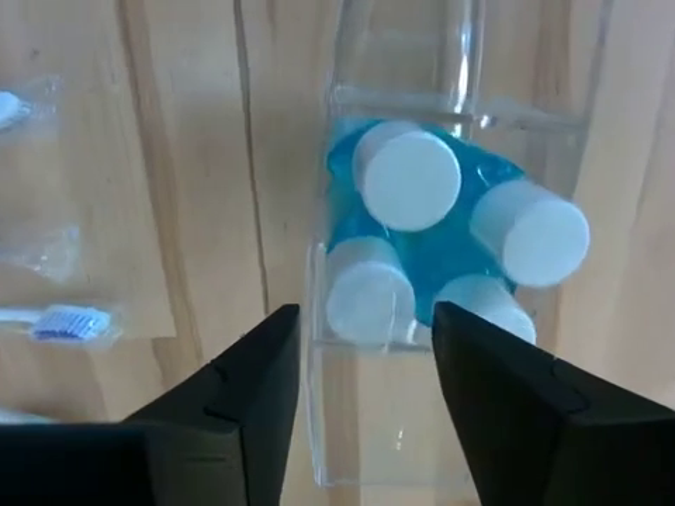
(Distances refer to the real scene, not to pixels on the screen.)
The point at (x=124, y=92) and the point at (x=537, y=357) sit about 172 mm from each other.
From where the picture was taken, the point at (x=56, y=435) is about 33 mm away.
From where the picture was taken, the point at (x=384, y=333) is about 126 mm away.
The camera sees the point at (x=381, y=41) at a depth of 174 mm.
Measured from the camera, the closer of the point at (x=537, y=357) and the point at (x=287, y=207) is the point at (x=537, y=357).
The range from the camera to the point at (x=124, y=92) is 175 mm.
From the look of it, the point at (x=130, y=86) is 175 mm from the camera.
